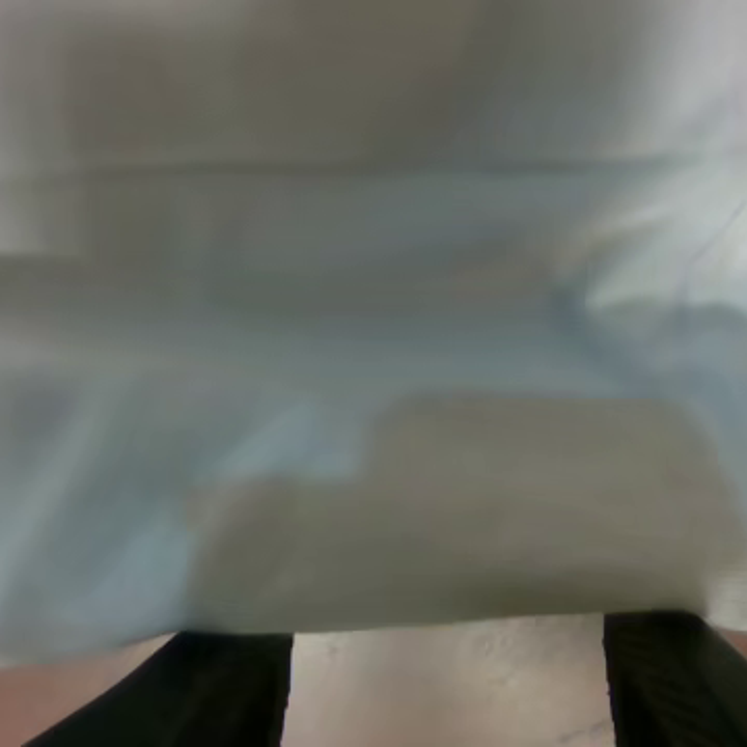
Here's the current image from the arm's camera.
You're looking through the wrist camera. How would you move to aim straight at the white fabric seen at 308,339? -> left: 20mm, then up: 34mm
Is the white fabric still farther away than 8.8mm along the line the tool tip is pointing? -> yes
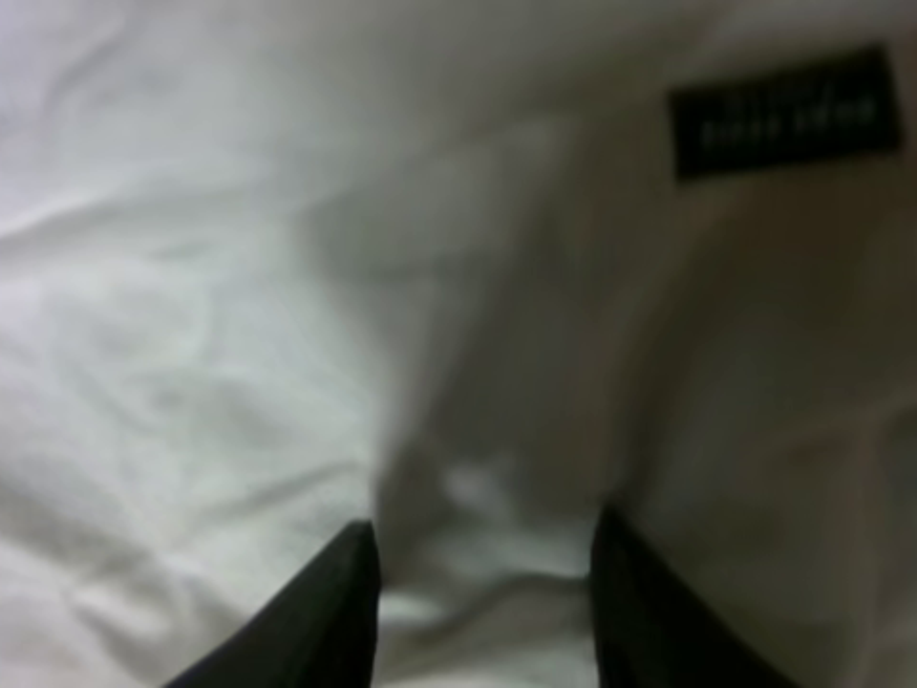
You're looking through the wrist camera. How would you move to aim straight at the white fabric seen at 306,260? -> left: 28mm, then up: 42mm
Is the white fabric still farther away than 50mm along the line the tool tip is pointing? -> no
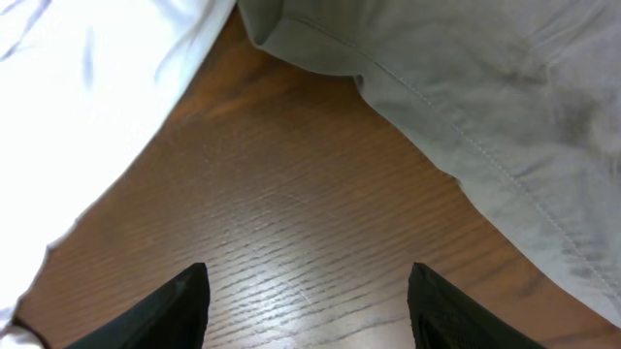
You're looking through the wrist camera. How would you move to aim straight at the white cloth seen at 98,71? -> left: 124mm, then up: 50mm
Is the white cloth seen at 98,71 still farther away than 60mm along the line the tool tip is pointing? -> yes
